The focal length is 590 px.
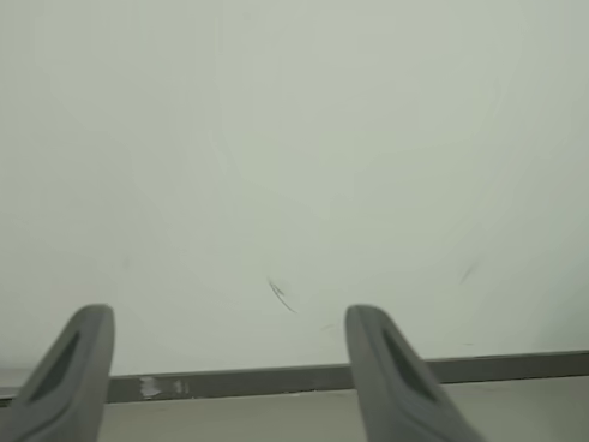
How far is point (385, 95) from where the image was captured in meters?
0.735

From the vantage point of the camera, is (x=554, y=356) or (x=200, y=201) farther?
(x=554, y=356)

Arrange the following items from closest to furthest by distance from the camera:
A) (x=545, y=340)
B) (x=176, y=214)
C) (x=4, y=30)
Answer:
(x=4, y=30) < (x=176, y=214) < (x=545, y=340)

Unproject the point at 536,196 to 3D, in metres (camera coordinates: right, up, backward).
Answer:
(0.322, 0.031, -0.809)

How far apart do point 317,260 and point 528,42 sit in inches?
14.74

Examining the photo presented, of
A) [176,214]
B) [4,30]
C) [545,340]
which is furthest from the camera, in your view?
[545,340]

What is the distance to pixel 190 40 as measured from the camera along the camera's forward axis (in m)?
0.688

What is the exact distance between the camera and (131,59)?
0.691m

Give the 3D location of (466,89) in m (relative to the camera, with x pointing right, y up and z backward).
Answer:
(0.209, 0.159, -0.741)

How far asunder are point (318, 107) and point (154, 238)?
0.279 meters

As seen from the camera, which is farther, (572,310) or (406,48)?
(572,310)

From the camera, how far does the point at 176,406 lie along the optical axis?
86.8cm

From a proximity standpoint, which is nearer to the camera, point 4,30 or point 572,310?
point 4,30

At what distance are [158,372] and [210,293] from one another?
0.163m

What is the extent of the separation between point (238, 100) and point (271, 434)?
460 millimetres

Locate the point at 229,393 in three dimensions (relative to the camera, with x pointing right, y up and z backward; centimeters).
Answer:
(-9.8, -26.7, -89.0)

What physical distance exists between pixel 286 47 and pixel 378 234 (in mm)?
280

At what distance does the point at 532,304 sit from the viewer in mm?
881

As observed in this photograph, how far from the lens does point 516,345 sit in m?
0.911

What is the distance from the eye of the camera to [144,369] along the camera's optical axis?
34.30 inches

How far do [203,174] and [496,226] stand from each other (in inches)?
15.82

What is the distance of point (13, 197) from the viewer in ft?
2.443

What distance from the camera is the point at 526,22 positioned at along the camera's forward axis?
713 mm
